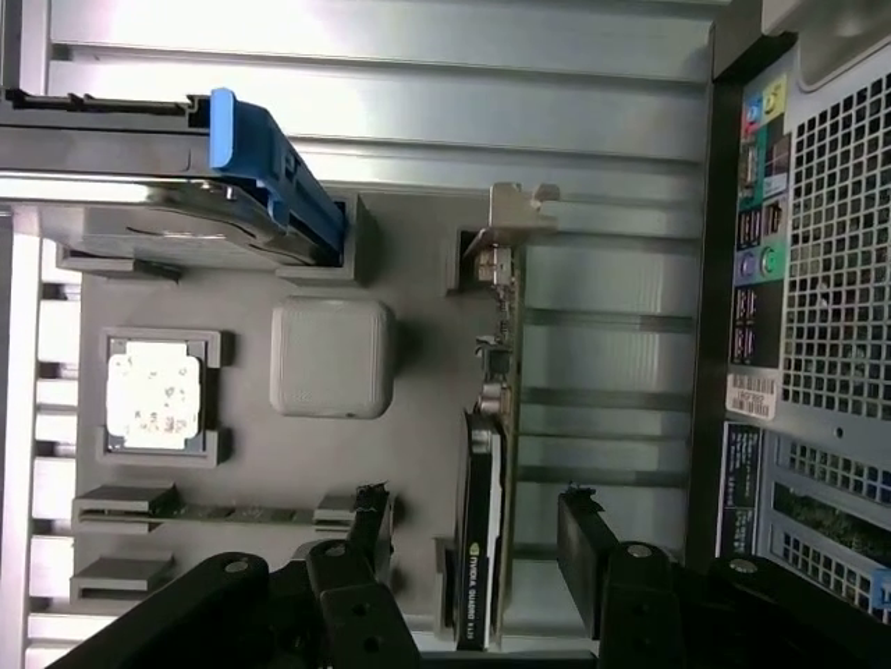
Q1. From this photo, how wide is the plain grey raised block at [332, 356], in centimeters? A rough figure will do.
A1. about 3 centimeters

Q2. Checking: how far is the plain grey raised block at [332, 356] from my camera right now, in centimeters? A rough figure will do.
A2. about 13 centimeters

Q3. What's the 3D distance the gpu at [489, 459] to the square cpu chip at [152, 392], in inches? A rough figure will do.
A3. about 6 inches

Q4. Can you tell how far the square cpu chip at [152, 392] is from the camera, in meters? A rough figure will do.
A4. about 0.25 meters

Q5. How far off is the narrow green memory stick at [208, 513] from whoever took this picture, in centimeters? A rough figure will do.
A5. about 26 centimeters

